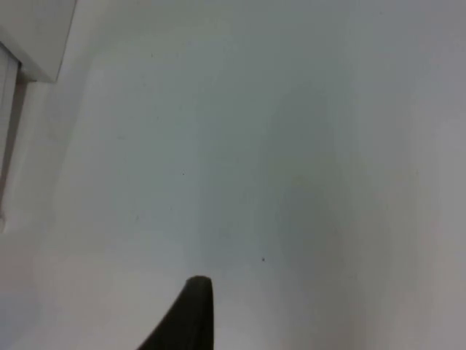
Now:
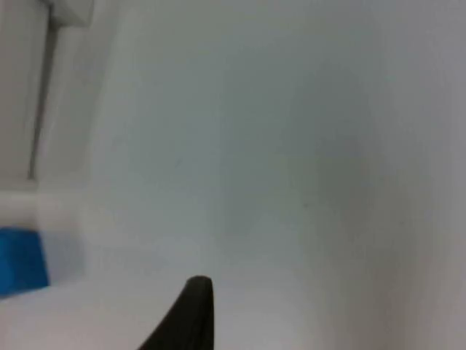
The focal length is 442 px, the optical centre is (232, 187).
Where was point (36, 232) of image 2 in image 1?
out of view
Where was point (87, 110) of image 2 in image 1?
[52, 162]
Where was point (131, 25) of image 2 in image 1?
[98, 81]
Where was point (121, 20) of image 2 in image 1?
[89, 76]
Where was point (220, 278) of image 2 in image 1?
hidden
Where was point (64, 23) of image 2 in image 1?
[32, 79]
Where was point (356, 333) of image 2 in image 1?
out of view
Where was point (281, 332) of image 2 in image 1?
out of view
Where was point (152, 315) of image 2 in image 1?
out of view
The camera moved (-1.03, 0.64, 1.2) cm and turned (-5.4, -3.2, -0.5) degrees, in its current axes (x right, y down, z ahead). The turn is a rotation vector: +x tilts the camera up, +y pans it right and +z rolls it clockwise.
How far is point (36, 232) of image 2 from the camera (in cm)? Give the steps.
In image 1: out of view, so can't triangulate
Depth by eye: about 38.1 cm
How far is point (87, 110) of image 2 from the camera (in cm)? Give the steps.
In image 1: (52, 162)
Lens distortion: small
With the camera's turn undone = (52, 162) rotated by (5.4, 3.2, 0.5) degrees = (79, 119)
Disparity in y = 119 - 110 = 9 px, too small to triangulate
Depth by eye: about 39.7 cm
